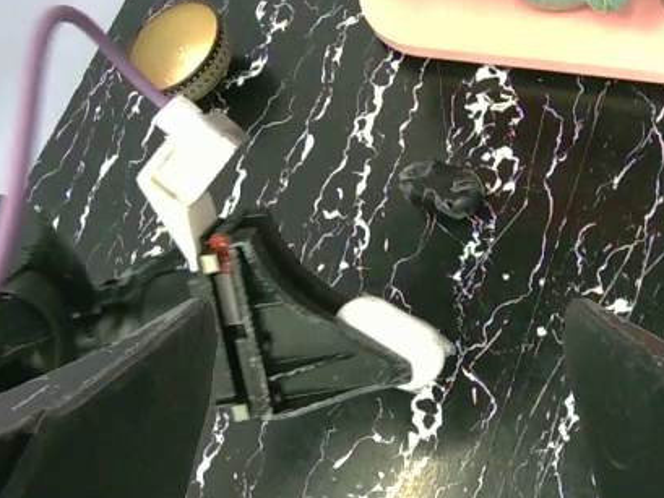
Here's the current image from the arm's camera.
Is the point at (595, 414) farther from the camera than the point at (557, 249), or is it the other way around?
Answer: point at (557, 249)
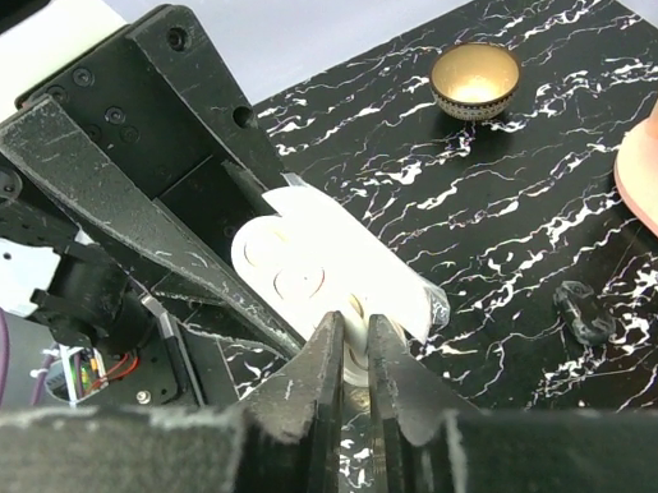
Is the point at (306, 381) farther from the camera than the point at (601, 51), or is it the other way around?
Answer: point at (601, 51)
